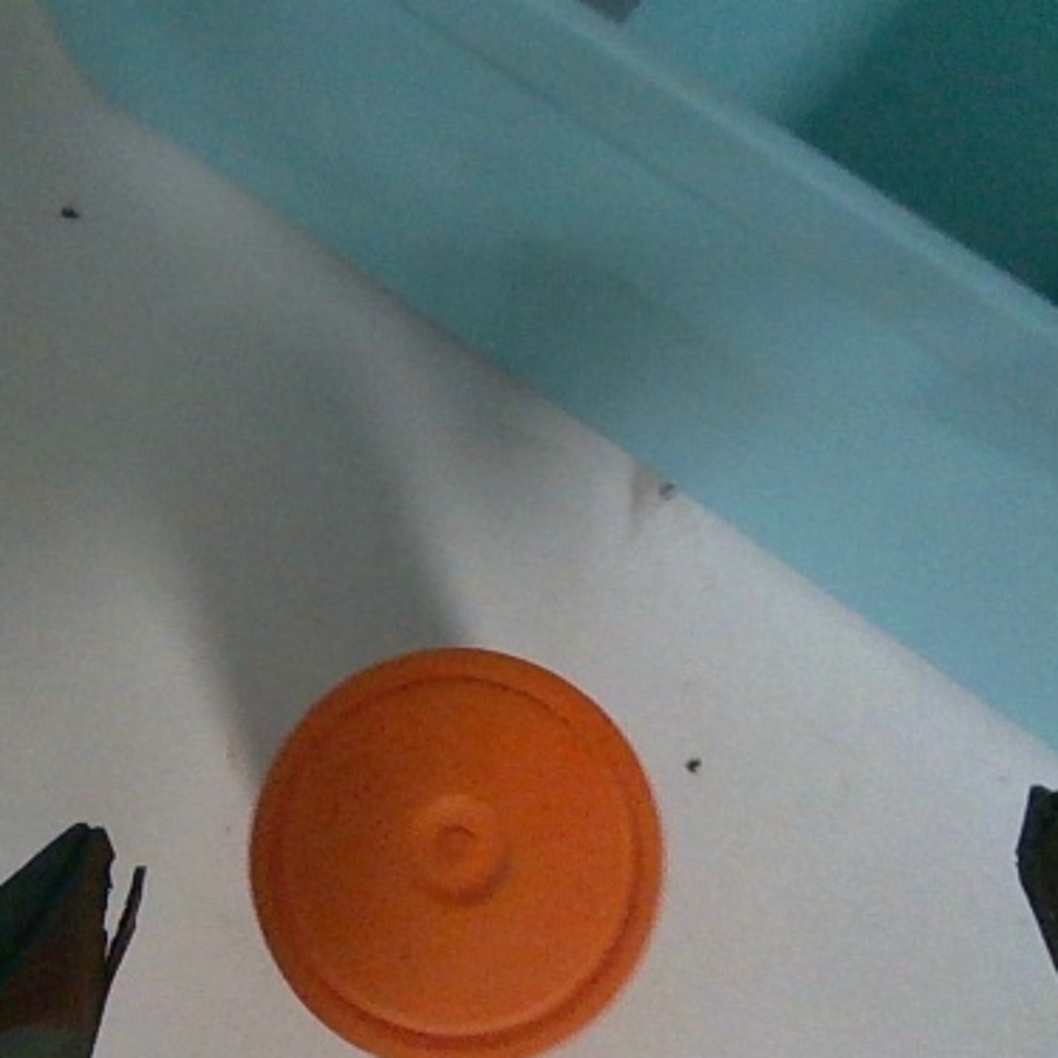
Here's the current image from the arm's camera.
Width across the orange cylinder at 456,855, please. Round it.
~0.04 metres.
Find the depth of the orange cylinder at 456,855. Round it.
~0.12 metres.
